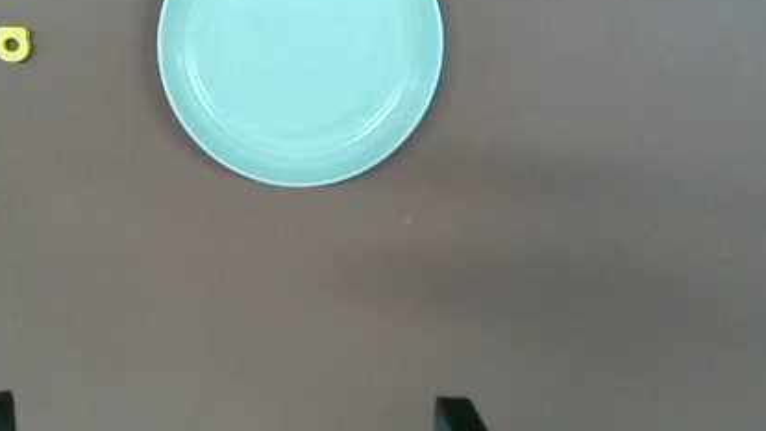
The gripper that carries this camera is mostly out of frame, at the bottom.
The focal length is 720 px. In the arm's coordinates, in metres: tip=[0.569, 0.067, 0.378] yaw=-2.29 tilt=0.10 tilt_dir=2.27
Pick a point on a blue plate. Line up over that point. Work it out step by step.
Blue plate: at (300, 21)
Going straight down, the gripper lands at: (265, 127)
Offset right in the image ≈ 0.026 m
Offset up in the image ≈ 0.077 m
Image right, in the arm's axes = (cos(yaw), sin(yaw)) = (cos(-2.29), sin(-2.29)) = (-0.659, -0.752)
Image up, in the arm's axes = (-sin(yaw), cos(yaw)) = (0.752, -0.659)
Move = offset right * image right + offset up * image up = 0.026 * (-0.659, -0.752) + 0.077 * (0.752, -0.659) = (0.041, -0.070) m
Goal = tip + move = (0.569, 0.067) + (0.041, -0.070) = (0.610, -0.003) m
Length of the move = sqrt(0.041^2 + (-0.070)^2) = 0.081 m
Lined up already (within 0.02 m)? 0.081 >= 0.02, so no
